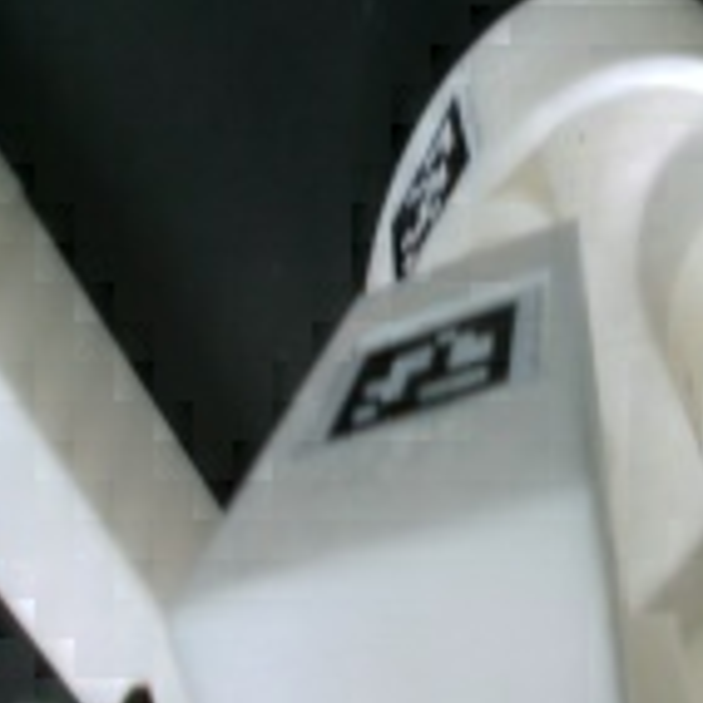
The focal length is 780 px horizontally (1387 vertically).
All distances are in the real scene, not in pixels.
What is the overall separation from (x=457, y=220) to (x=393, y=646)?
0.075 m

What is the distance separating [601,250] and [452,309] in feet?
0.229

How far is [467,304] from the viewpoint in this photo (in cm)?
10.0

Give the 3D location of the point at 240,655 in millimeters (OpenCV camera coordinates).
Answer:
(-9, 14, 66)

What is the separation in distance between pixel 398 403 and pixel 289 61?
0.083m

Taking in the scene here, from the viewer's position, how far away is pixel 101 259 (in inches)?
6.58

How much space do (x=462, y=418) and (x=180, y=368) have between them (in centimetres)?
11.0

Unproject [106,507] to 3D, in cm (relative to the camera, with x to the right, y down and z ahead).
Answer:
(-4.5, 1.6, 15.2)

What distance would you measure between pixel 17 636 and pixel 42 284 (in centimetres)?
5.9

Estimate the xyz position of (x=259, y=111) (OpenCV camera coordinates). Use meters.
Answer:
(-0.018, -0.027, 0.159)

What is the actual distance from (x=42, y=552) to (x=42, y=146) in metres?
0.045

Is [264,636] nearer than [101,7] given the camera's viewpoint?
Yes

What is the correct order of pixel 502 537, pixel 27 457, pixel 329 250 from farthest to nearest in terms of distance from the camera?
1. pixel 329 250
2. pixel 27 457
3. pixel 502 537

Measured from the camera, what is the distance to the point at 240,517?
76 mm

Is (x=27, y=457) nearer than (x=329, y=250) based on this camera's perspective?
Yes

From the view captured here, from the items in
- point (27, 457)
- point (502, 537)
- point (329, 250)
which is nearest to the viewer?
point (502, 537)

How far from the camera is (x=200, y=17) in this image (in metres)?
0.154

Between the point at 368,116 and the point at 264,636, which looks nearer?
the point at 264,636

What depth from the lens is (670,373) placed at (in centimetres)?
16.2

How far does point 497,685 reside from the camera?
2.47 inches

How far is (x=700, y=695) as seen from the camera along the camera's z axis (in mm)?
176

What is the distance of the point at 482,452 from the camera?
0.221 ft

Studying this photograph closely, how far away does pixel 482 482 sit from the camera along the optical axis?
64 millimetres
